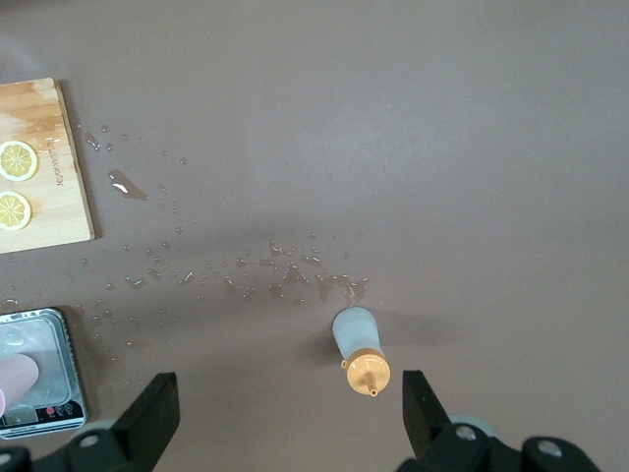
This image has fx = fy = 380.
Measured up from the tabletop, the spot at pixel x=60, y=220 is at 1.8cm.
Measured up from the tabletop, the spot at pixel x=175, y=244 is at 0.0cm.
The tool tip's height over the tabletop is 43.9cm.
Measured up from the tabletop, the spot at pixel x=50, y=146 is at 1.7cm.
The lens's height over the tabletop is 59.3cm.
